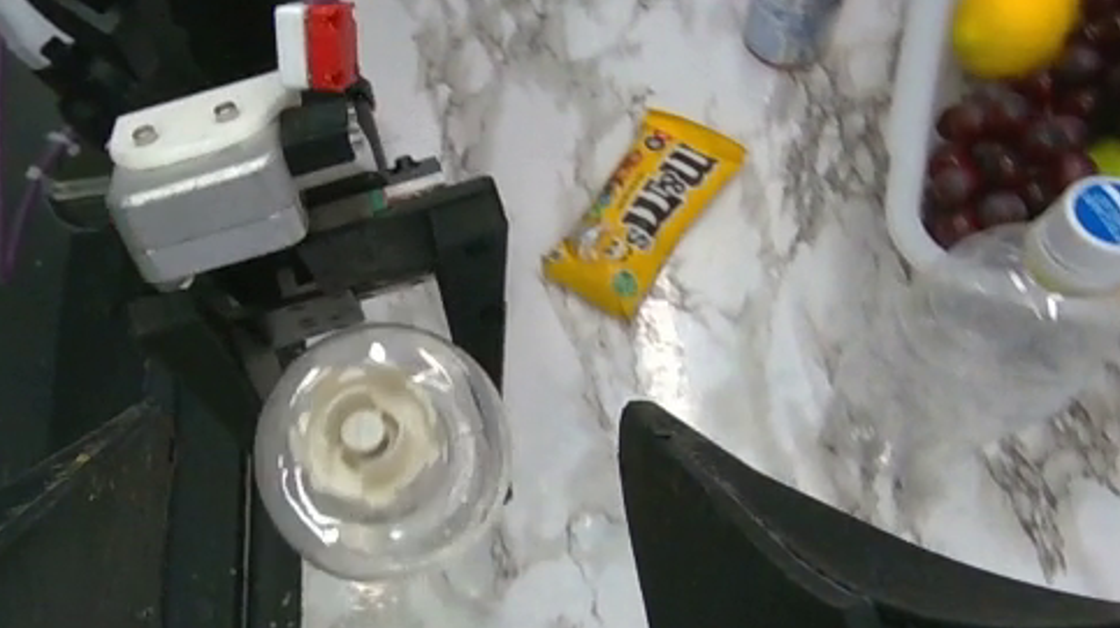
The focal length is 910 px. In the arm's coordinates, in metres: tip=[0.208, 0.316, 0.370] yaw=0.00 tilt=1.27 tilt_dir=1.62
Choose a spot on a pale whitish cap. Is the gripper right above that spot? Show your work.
Pale whitish cap: at (360, 427)
Where the gripper would land: (432, 479)
Error right in the picture: about -0.014 m
Error up in the picture: about 0.010 m
Picture right, in the arm's axes = (cos(yaw), sin(yaw)) = (cos(0.00), sin(0.00)) = (1.000, 0.000)
Picture up, in the arm's axes = (-sin(yaw), cos(yaw)) = (0.000, 1.000)
Move = error right * picture right + error up * picture up = -0.014 * (1.000, 0.000) + 0.010 * (0.000, 1.000) = (-0.014, 0.010) m
Goal = tip + move = (0.208, 0.316) + (-0.014, 0.010) = (0.194, 0.326) m
Distance to move = sqrt((-0.014)^2 + 0.010^2) = 0.017 m
Lined up (within 0.02 m)? 0.017 < 0.02, so yes
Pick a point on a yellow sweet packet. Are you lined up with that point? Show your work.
Yellow sweet packet: at (645, 209)
Where the gripper would land: (432, 479)
Error right in the picture: about 0.080 m
Error up in the picture: about 0.210 m
Picture right, in the arm's axes = (cos(yaw), sin(yaw)) = (cos(0.00), sin(0.00)) = (1.000, 0.000)
Picture up, in the arm's axes = (-sin(yaw), cos(yaw)) = (0.000, 1.000)
Move = error right * picture right + error up * picture up = 0.080 * (1.000, 0.000) + 0.210 * (0.000, 1.000) = (0.080, 0.210) m
Goal = tip + move = (0.208, 0.316) + (0.080, 0.210) = (0.288, 0.526) m
Distance to move = sqrt(0.080^2 + 0.210^2) = 0.225 m
Lined up (within 0.02 m)? 0.225 >= 0.02, so no
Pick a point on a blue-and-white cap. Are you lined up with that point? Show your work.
Blue-and-white cap: at (1097, 221)
Where the gripper would land: (432, 479)
Error right in the picture: about 0.201 m
Error up in the picture: about 0.095 m
Picture right, in the arm's axes = (cos(yaw), sin(yaw)) = (cos(0.00), sin(0.00)) = (1.000, 0.000)
Picture up, in the arm's axes = (-sin(yaw), cos(yaw)) = (0.000, 1.000)
Move = error right * picture right + error up * picture up = 0.201 * (1.000, 0.000) + 0.095 * (0.000, 1.000) = (0.201, 0.095) m
Goal = tip + move = (0.208, 0.316) + (0.201, 0.095) = (0.409, 0.411) m
Distance to move = sqrt(0.201^2 + 0.095^2) = 0.222 m
Lined up (within 0.02 m)? 0.222 >= 0.02, so no
